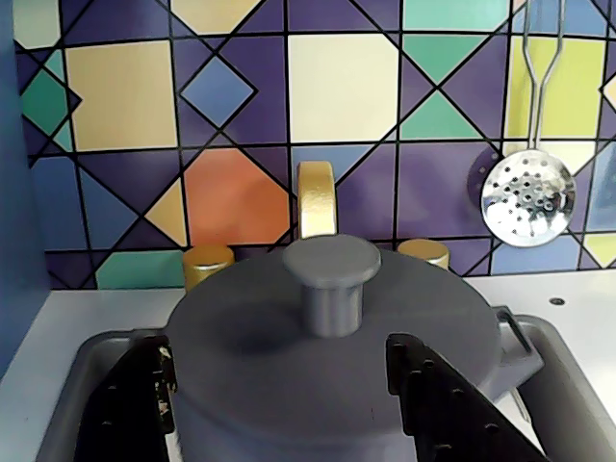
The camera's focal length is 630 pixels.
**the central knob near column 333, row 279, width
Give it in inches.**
0.8 inches.

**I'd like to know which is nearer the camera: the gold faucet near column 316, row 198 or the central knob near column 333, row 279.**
The central knob.

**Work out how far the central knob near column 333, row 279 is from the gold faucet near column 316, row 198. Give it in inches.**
4.3 inches.

